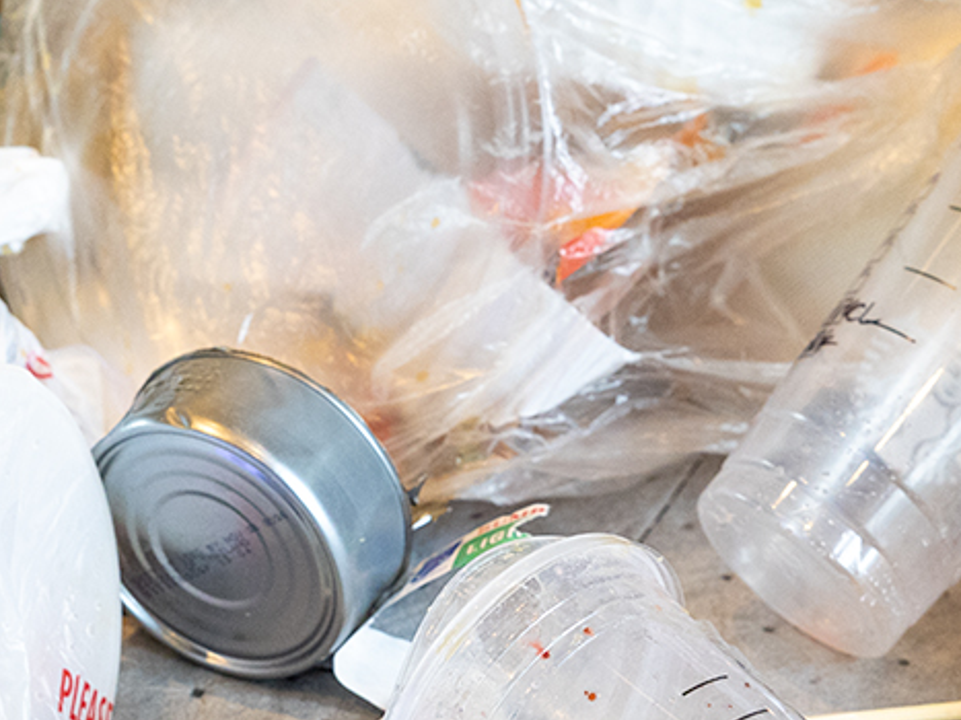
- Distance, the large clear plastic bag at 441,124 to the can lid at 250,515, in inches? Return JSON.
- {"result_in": 4.7}
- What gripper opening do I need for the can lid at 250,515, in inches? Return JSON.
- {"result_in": 3.2}
